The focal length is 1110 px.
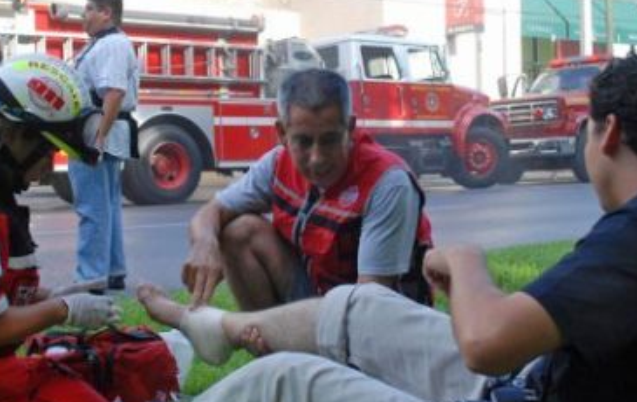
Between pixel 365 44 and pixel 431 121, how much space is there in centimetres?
179

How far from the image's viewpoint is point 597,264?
2006 millimetres

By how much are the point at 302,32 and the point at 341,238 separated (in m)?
26.9

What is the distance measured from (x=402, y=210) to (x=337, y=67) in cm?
1280

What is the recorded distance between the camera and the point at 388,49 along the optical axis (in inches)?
668

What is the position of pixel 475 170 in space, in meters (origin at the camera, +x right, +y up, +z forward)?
(2.57, 0.50, 18.26)

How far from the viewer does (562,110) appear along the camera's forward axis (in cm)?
1877

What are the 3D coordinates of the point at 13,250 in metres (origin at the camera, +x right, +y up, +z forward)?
(-0.88, -0.14, 3.13)

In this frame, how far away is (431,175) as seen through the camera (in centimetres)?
1898

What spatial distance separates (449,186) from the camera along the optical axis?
20217 mm

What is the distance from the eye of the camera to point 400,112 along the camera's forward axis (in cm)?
1704

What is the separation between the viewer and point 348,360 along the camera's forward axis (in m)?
2.92

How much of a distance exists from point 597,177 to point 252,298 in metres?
2.03

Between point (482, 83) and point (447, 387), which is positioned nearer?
point (447, 387)

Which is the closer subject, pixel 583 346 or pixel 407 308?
pixel 583 346

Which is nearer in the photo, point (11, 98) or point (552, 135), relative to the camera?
point (11, 98)

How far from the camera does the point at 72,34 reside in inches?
565

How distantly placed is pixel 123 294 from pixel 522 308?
5048 mm

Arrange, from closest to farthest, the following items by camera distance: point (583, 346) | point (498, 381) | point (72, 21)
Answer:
point (583, 346) < point (498, 381) < point (72, 21)

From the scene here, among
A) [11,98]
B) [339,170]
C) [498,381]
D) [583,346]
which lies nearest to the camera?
[583,346]

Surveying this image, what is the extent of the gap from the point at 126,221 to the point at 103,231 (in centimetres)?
559

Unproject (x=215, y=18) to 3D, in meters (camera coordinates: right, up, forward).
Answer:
(-1.47, 2.60, 15.72)

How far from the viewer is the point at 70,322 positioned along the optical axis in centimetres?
316
